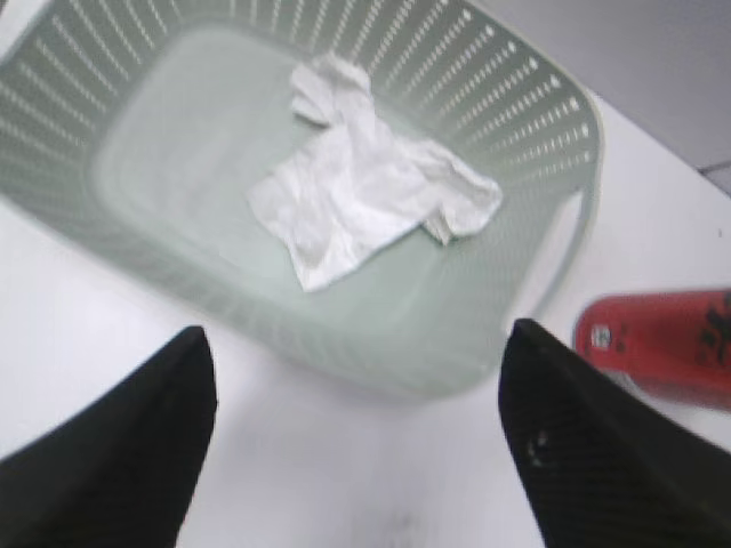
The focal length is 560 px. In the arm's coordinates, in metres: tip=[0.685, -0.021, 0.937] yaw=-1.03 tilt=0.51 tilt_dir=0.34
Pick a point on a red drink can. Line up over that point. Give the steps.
Red drink can: pixel (663, 341)
Going straight down, the gripper lands at: (323, 328)
Offset right in the picture ≈ 0.139 m
Offset up in the picture ≈ -0.005 m
Picture right, in the arm's axes = (cos(yaw), sin(yaw)) = (cos(-1.03), sin(-1.03)) = (0.515, -0.857)
Picture up, in the arm's axes = (-sin(yaw), cos(yaw)) = (0.857, 0.515)
Move = offset right × picture right + offset up × picture up = 0.139 × (0.515, -0.857) + (-0.005) × (0.857, 0.515) = (0.067, -0.122) m
New position = tip + move = (0.685, -0.021) + (0.067, -0.122) = (0.752, -0.143) m
Distance to move = √(0.067² + (-0.122)²) = 0.139 m
Already lined up (within 0.02 m)? 0.139 ≥ 0.02, so no
